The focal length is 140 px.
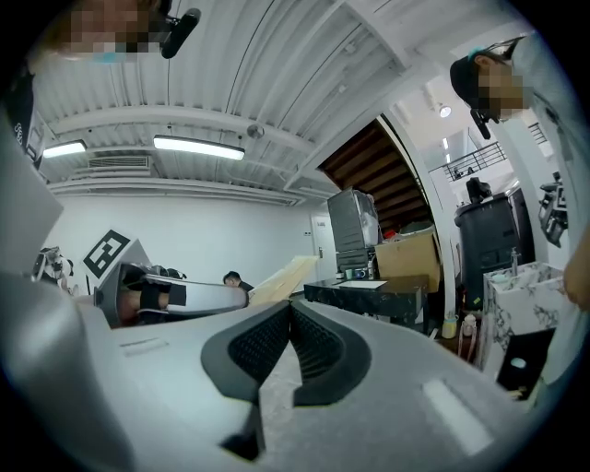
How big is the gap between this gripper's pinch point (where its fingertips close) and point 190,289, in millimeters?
92

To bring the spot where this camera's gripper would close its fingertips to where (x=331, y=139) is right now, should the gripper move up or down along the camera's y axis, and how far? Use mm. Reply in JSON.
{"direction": "up", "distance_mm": 1328}

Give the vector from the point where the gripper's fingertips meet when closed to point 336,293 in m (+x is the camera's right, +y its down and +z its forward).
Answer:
(0.329, 0.409, 0.889)

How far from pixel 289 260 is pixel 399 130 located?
2.942 metres

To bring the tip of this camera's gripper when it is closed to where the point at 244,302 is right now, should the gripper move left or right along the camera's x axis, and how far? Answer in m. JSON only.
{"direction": "left", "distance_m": 0.046}

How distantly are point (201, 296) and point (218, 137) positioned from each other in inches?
90.11

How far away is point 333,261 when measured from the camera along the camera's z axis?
3.667 metres

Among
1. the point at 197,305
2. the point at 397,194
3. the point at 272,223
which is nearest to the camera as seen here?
the point at 197,305

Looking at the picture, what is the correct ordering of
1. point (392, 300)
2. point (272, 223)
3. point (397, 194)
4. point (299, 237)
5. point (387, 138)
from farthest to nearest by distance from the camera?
point (299, 237) > point (272, 223) > point (397, 194) > point (387, 138) > point (392, 300)

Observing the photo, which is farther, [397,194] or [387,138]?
[397,194]

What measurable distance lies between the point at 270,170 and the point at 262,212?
3.132ft

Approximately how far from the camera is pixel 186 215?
2265 mm

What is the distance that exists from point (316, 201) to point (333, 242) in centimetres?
125.1

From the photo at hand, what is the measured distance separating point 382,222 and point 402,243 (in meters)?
2.248

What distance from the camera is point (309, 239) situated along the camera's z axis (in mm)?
3561

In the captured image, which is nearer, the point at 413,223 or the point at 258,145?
the point at 413,223

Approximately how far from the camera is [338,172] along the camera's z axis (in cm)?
237.5

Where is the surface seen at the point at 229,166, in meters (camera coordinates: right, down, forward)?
(-1.170, -1.210, 2.251)

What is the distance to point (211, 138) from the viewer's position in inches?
63.09

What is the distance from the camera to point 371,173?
206.7cm

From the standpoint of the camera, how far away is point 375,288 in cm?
82.9

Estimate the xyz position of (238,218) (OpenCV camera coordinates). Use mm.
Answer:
(-1154, -318, 2777)

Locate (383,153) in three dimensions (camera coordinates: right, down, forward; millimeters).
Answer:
(1391, -1235, 1766)

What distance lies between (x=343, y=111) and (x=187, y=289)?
2.171 m

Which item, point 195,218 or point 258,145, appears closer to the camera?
point 258,145

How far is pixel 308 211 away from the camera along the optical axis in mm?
3771

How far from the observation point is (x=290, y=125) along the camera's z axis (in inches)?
65.29
